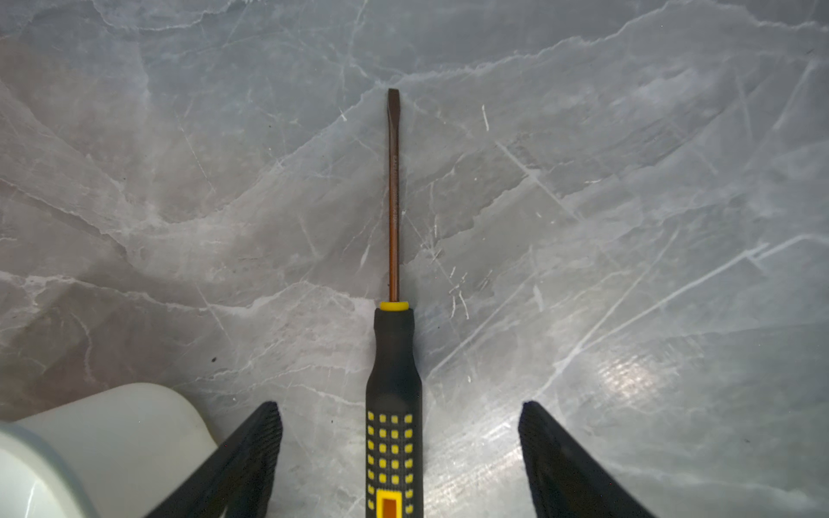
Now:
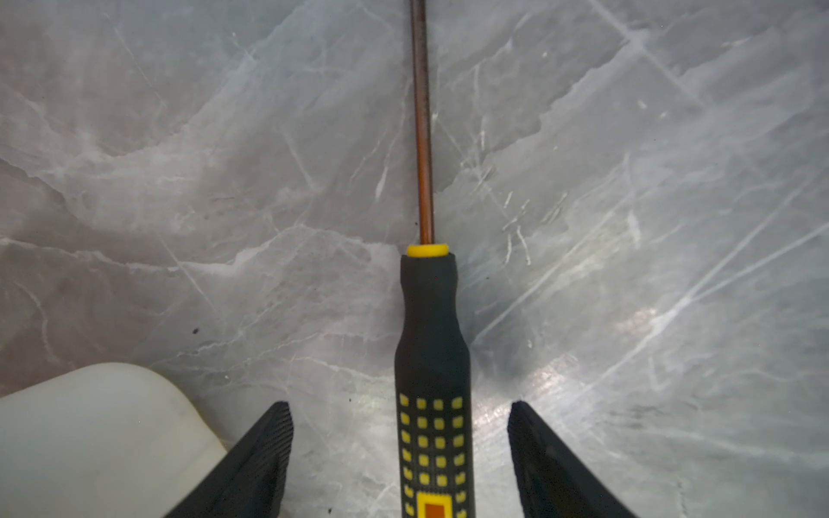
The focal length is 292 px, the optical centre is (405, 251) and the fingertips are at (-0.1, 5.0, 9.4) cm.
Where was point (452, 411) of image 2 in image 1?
[405, 424]
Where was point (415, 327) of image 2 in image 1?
[382, 360]
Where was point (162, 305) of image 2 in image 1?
[190, 337]
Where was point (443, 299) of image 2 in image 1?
[402, 341]
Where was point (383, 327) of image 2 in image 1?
[361, 362]
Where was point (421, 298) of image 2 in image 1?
[388, 339]
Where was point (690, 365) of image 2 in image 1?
[583, 400]
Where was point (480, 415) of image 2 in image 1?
[432, 435]
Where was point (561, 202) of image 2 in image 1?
[489, 276]
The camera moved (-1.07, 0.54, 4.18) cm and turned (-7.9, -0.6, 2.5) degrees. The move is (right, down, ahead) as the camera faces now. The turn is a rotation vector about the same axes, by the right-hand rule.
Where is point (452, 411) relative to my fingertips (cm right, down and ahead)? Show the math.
Same point in image 1: (405, 424)
Lens distortion: small
Corrected for the turn = (405, 424) rotated by (7.9, 0.6, -2.5) degrees = (414, 373)
Disparity in x = 414 - 452 = -38 px
Pixels from centre = 414 - 405 = 9 px
Depth = (focal length * move right - pixels from centre * move ahead) / disparity = (292 * (-1.07) - 9 * 4.18) / (-38) = (-312.44 - 37.62) / (-38) = -350.06 / (-38) = 9.2 cm
Right of the camera ~ 1.5 cm
Down from the camera ~ 4.7 cm
From the fingertips = (right, down, depth) - fingertips = (1.5, 4.7, 9.2) - (-0.1, 5.0, 9.4) = (1.6, -0.3, -0.2) cm
Between the fingers? yes
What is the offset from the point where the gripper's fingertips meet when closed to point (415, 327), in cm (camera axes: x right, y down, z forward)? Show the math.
Same point in image 1: (382, 360)
Lens distortion: small
Corrected for the turn = (382, 360) rotated by (7.9, 0.6, -2.5) degrees = (390, 317)
Disparity in x = 390 - 415 = -25 px
Pixels from centre = 390 - 405 = -15 px
Depth = (focal length * move right - pixels from centre * move ahead) / disparity = (292 * (-1.07) - (-15) * 4.18) / (-25) = (-312.44 - (-62.7)) / (-25) = -249.74 / (-25) = 10.0 cm
Right of the camera ~ 0.3 cm
Down from the camera ~ 2.4 cm
From the fingertips = (right, down, depth) - fingertips = (0.3, 2.4, 10.0) - (-0.1, 5.0, 9.4) = (0.4, -2.6, 0.6) cm
Between the fingers? no
